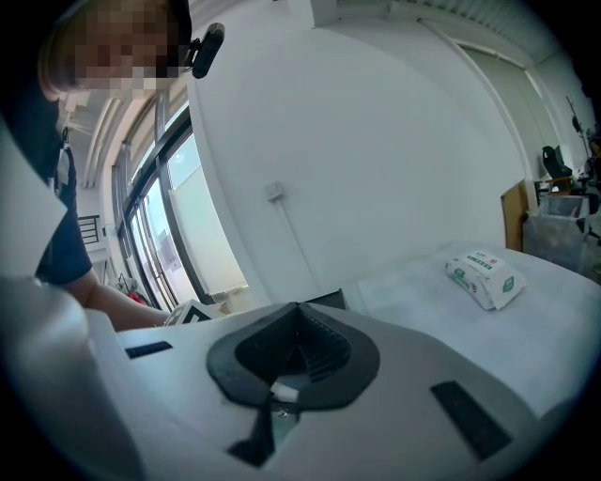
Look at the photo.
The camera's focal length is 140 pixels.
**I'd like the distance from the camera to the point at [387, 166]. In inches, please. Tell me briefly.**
22.3 in from the camera.

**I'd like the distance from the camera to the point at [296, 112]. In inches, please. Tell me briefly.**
23.7 in from the camera.

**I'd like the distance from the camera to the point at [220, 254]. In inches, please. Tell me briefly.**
47.4 in from the camera.

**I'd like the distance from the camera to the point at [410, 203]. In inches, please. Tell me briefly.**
22.3 in from the camera.

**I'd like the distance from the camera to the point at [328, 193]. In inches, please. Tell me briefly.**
25.3 in from the camera.

